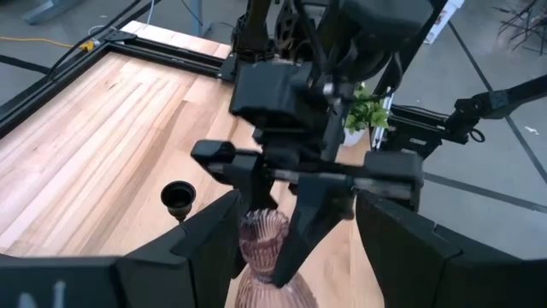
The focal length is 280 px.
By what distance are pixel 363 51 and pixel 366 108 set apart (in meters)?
0.396

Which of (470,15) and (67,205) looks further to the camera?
(470,15)

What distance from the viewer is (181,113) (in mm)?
637

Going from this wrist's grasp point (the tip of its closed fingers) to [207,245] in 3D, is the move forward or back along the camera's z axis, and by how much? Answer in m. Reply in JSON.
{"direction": "back", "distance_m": 0.042}

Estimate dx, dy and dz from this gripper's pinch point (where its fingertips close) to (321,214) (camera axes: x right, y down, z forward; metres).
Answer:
(0.022, 0.020, 0.081)

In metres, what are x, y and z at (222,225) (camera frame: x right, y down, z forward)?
(-0.015, 0.020, 0.079)

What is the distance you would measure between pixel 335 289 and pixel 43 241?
0.451 meters

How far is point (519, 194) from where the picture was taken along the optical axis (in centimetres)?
201.6

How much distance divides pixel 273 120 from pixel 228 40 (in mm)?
2767

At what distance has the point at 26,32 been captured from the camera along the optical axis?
2.158 metres

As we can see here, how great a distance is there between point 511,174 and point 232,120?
2.486 m

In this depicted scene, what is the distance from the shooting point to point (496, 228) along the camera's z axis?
1762mm

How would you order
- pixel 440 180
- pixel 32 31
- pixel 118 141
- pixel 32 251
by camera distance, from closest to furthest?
pixel 32 251, pixel 118 141, pixel 440 180, pixel 32 31

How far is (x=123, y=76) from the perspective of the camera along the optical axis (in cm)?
68.4

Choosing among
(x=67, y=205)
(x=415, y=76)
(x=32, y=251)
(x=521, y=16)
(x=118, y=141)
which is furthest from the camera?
(x=521, y=16)

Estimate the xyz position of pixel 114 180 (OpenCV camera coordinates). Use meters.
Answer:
(-0.291, 0.042, 0.495)

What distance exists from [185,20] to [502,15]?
5404 millimetres

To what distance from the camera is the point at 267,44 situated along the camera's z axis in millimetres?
645

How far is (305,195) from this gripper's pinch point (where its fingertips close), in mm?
80

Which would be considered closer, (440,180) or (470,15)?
(440,180)

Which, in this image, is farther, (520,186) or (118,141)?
(520,186)

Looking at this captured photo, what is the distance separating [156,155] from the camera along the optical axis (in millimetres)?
547

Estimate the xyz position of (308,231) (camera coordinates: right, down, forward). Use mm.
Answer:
(22, 50, 186)

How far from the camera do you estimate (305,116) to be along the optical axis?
18.3 cm

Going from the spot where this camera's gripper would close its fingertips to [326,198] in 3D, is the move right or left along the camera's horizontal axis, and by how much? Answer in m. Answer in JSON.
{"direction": "right", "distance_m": 0.024}

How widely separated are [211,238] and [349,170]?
0.134 metres

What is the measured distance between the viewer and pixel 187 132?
23.72 inches
